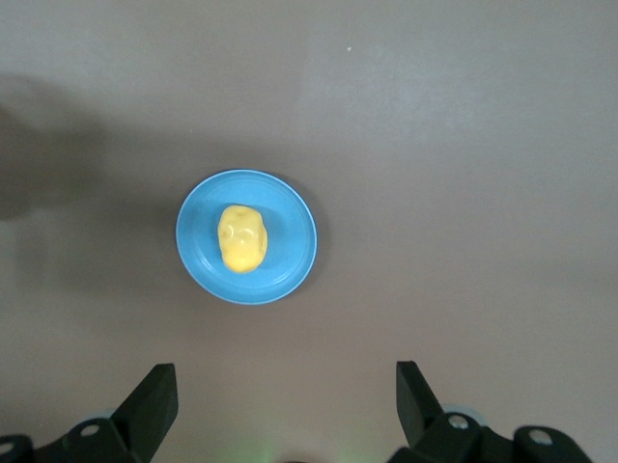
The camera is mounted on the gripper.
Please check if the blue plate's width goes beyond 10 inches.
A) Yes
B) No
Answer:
B)
